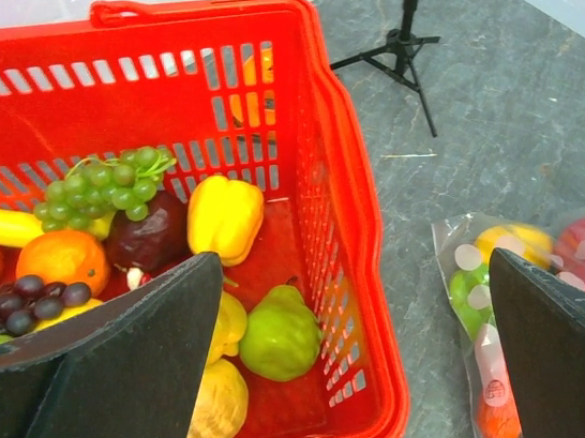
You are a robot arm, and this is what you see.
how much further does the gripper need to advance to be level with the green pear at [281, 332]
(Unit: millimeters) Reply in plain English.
Only counting the approach direction, the green pear at [281, 332] is forward of the fingertip plane by 81 millimeters.
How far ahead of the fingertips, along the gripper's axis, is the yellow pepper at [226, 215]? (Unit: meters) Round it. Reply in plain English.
To be level with the yellow pepper at [226, 215], the gripper must still advance 0.19 meters.
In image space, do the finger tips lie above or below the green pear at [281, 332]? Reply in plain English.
The finger tips appear above the green pear at [281, 332] in the 2D image.
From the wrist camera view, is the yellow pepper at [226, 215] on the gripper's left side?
Yes.
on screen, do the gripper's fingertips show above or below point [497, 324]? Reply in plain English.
The gripper's fingertips appear above point [497, 324] in the 2D image.
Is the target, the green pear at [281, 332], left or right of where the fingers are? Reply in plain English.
To line up with the green pear at [281, 332], the gripper must shift left.
